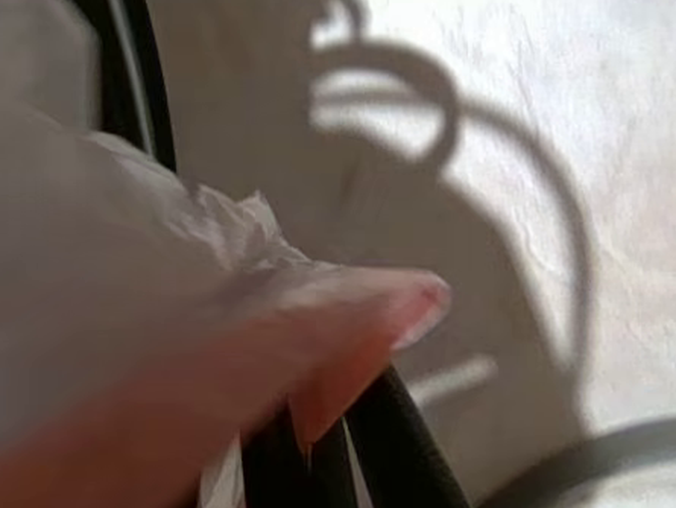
- I'd like to know the distance between the surface at 543,434 and the surface at 494,196. (in cm) Round it. Spell it out.
- eleven centimetres
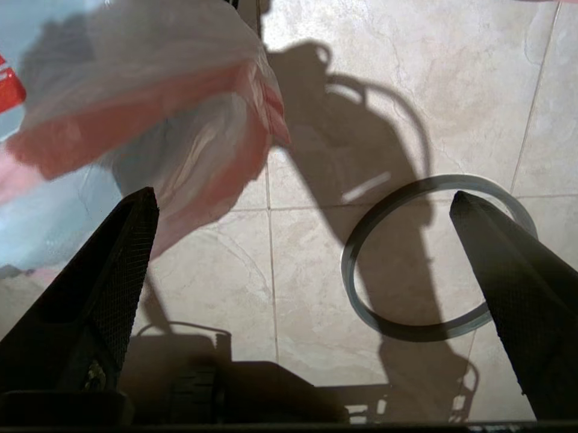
- I'd like to know the distance between the surface at 503,364 and the surface at 330,103. (in cm) Round it. Spell it out.
- fifty-one centimetres
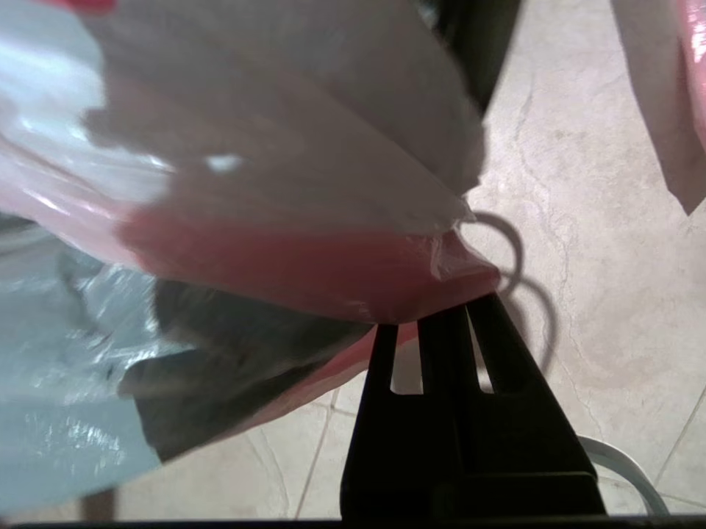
- I'd like to know the distance between the surface at 596,344 and the surface at 567,190. (in cm) Round it. Spell it out.
- thirteen centimetres
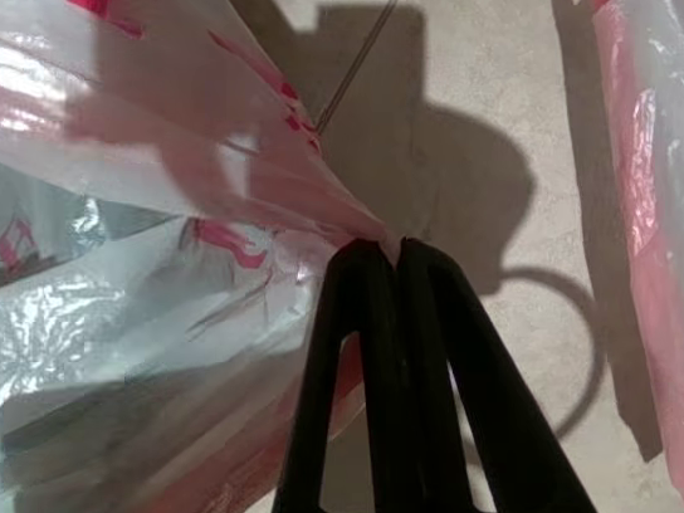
- I'd like to know the distance between the surface at 523,267 and the surface at 581,377. (in cm) Round it. Spell it out.
- six centimetres
